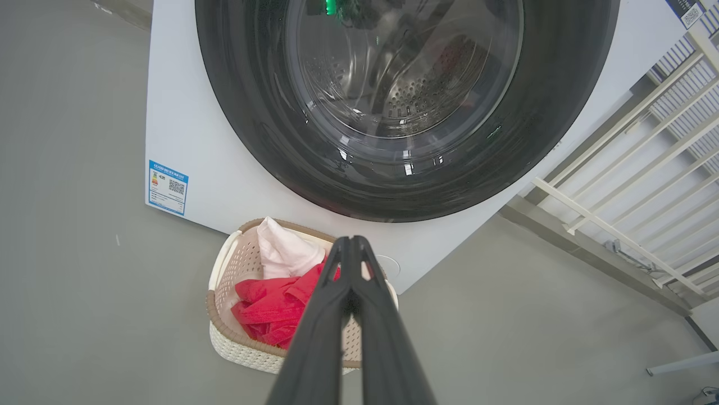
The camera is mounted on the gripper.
- Say how much deeper the surface at (89, 226) sits than the surface at (105, 351). Measure in meters. Round it.
- The difference in camera distance, the surface at (89, 226) minus the surface at (105, 351), is 0.08 meters.
- Say how much deeper the surface at (573, 224) sits than the surface at (173, 350). Measure in meters. Round it.
- The difference in camera distance, the surface at (573, 224) minus the surface at (173, 350), is 1.11 meters.
- Say how much deeper the surface at (210, 244) sits than the surface at (132, 293). Measure in meters. Round it.
- The difference in camera distance, the surface at (210, 244) minus the surface at (132, 293), is 0.12 meters.
- How far away does the surface at (92, 224) sit from the point where this was shot, in meters? Round it.
- The camera sees the surface at (92, 224) at a depth of 0.44 meters.
- How far apart, point to point, are the surface at (92, 224) and the surface at (573, 224), in meters? Round it.
- The vector from the surface at (92, 224) to the surface at (573, 224) has a length of 1.98 meters.
